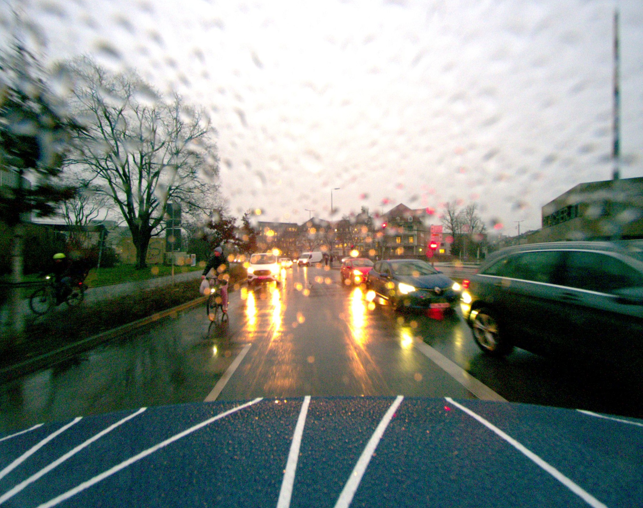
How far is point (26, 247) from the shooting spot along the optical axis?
23.8 m

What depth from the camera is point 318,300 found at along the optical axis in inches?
425

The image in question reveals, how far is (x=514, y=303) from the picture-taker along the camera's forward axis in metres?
3.69

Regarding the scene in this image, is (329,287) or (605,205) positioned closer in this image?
(329,287)

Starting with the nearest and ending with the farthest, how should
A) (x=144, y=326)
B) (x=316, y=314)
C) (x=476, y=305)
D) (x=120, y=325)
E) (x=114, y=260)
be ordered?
(x=476, y=305), (x=120, y=325), (x=144, y=326), (x=316, y=314), (x=114, y=260)

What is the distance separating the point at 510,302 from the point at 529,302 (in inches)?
10.8

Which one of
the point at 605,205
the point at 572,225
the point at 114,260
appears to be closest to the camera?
the point at 605,205

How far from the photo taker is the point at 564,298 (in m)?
3.01

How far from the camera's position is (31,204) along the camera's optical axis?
14.8 ft

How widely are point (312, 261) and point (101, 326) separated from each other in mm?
42105

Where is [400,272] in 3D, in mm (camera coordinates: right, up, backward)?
(2873, -679, -10223)

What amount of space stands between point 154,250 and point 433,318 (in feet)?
206

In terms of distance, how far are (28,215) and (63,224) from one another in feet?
1.53

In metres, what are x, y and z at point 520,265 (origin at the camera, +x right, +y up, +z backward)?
(2.67, -0.16, -3.85)

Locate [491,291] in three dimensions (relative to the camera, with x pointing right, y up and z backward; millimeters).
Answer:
(2602, -580, -4355)

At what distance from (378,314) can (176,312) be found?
6284mm

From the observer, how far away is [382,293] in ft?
28.6

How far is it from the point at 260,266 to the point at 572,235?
2930 centimetres

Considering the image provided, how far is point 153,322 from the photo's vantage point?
7.07 metres

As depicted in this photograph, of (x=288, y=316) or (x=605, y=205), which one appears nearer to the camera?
(x=288, y=316)

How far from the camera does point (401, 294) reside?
7.31 metres

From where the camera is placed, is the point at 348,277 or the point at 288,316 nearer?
the point at 288,316

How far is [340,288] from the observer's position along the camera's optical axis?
48.4 ft
